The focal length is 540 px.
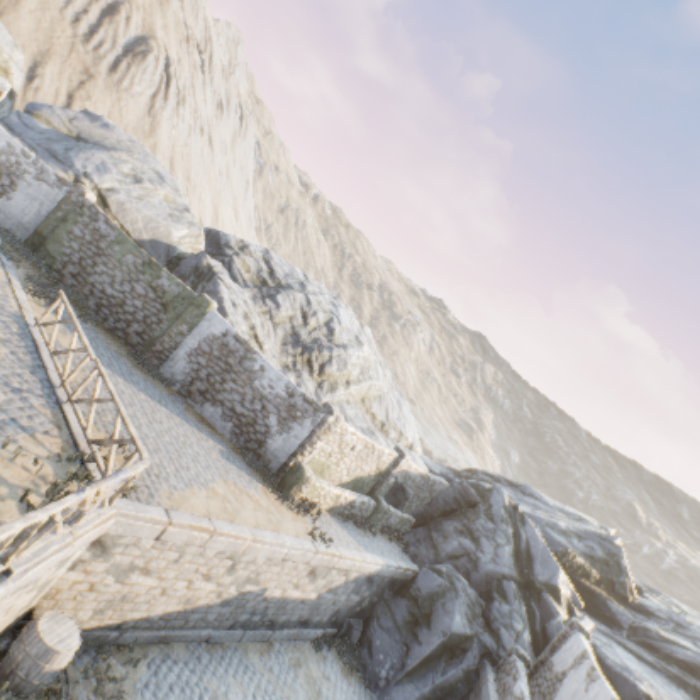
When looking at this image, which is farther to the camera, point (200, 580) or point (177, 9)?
point (177, 9)

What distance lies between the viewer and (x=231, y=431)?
19087mm

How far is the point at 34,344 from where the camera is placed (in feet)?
45.7

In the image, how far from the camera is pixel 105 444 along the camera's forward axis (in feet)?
40.6

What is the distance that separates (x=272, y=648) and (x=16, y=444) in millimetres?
10981

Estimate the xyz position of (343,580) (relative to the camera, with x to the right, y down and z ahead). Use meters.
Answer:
(-0.26, 7.68, 18.74)

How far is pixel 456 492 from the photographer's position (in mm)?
26088

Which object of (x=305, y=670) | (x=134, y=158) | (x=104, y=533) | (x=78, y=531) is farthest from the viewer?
(x=134, y=158)

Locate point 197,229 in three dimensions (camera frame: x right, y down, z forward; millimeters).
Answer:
(-7065, -5603, 24541)

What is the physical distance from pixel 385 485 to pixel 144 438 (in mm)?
12349

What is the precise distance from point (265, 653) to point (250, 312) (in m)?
12.7

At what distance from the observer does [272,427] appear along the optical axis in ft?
62.5

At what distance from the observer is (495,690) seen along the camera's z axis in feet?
59.9

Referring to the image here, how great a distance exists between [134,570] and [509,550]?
16.4 metres

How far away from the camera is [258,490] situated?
678 inches

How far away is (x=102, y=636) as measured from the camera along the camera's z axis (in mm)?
12269

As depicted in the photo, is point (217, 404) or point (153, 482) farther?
point (217, 404)

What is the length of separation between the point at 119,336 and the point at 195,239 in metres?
7.04

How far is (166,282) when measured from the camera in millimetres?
19239

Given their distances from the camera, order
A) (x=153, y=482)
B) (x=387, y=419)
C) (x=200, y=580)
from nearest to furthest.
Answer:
(x=153, y=482) → (x=200, y=580) → (x=387, y=419)

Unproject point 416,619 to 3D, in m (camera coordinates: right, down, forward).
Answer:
(2.43, 9.98, 20.98)

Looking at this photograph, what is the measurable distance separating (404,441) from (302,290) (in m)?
10.5

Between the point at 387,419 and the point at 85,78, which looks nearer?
the point at 387,419
